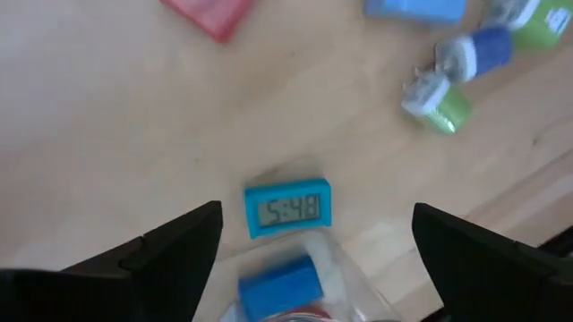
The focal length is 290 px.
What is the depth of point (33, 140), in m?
0.176
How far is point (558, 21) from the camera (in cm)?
18.9
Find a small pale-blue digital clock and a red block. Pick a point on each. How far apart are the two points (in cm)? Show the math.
Small pale-blue digital clock: pixel (287, 206), depth ≈ 21.2 cm
Red block: pixel (218, 14), depth ≈ 15.5 cm
Difference across the image ≈ 11.7 cm
Depth difference = 21.2 - 15.5 = 5.7 cm
Distance = √(difference across the image² + depth difference²) = √(11.7² + 5.7²) = 13.0 cm
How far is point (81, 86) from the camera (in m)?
0.173
